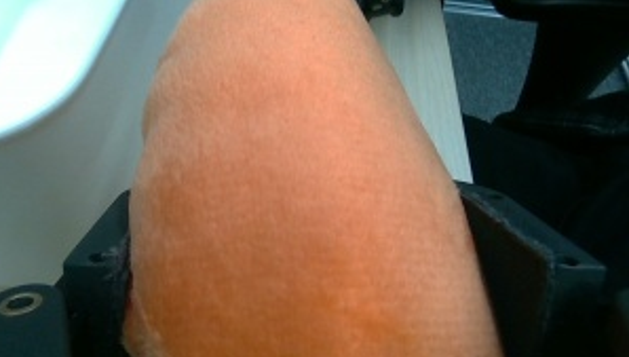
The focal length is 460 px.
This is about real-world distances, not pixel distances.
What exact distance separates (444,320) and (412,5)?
37.0 centimetres

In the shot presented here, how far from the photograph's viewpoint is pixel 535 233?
0.08 m

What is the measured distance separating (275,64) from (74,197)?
11.1 cm

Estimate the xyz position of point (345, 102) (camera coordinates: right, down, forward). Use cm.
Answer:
(0.5, -1.2, 7.6)

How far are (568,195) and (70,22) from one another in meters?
0.42

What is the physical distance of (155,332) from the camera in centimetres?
6.2

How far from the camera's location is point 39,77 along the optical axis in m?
0.29

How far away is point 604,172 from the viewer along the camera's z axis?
399mm

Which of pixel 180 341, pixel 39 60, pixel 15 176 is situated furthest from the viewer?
pixel 39 60

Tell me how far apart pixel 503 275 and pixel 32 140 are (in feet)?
0.38

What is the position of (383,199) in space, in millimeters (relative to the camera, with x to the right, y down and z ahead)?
(10, 3, 70)

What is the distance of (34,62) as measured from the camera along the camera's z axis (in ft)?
0.98

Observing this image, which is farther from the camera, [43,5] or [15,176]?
[43,5]

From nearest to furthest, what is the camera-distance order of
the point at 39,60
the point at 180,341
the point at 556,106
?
the point at 180,341, the point at 39,60, the point at 556,106

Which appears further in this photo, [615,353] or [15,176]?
[15,176]

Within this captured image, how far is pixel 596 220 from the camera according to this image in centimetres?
35.8

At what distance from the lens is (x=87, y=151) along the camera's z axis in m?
0.14

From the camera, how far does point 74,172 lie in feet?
0.47

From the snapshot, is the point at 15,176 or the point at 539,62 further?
the point at 539,62

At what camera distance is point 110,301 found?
0.07 metres

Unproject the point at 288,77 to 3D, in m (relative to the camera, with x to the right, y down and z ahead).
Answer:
(-0.005, -0.017, 0.075)
